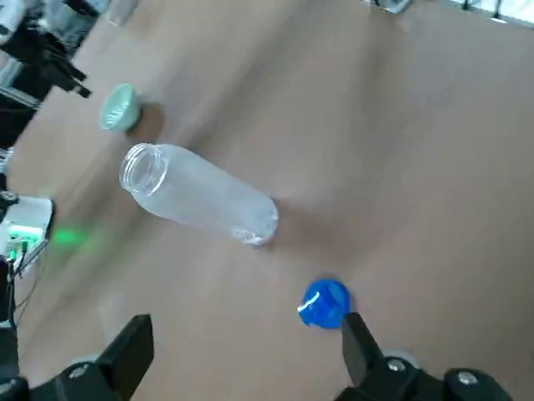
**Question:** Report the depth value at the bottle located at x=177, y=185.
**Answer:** ~14.2 in.

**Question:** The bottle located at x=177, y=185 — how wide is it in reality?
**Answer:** ~3.2 in.

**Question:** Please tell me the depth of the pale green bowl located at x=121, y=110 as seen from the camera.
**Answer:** ~34.5 in.

